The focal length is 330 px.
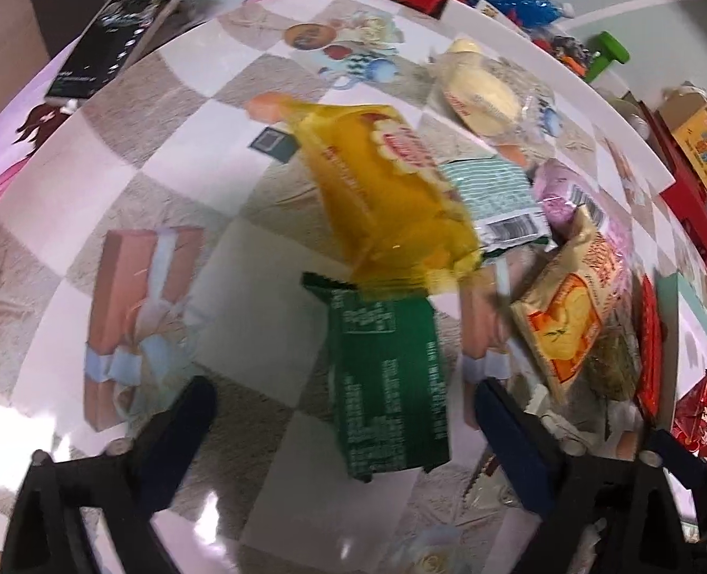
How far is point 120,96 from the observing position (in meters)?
0.118

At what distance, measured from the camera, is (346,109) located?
4.79 inches

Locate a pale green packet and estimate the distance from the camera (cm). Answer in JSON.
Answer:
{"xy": [496, 196], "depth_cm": 14.9}

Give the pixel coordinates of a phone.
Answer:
(132, 16)

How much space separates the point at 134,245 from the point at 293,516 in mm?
139

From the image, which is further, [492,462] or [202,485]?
[492,462]

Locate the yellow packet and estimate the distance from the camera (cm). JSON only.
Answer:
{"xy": [386, 180], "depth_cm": 11.0}

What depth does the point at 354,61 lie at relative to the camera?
201 mm

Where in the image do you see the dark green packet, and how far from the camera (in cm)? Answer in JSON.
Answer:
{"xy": [389, 376], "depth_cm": 11.0}

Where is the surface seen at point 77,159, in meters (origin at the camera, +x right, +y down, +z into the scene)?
(-0.134, -0.063, 0.105)

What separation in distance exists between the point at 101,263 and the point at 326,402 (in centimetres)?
12.0

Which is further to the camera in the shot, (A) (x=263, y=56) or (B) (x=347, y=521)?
(A) (x=263, y=56)

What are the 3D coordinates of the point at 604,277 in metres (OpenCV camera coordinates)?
(0.140, -0.006, 0.140)

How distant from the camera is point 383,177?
0.111m

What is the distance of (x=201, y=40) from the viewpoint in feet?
0.510

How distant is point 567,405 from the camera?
0.152 meters

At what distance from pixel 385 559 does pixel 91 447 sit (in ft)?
0.459

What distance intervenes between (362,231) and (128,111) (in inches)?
5.77

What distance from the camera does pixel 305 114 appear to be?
0.122 m

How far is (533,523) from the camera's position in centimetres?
12.4
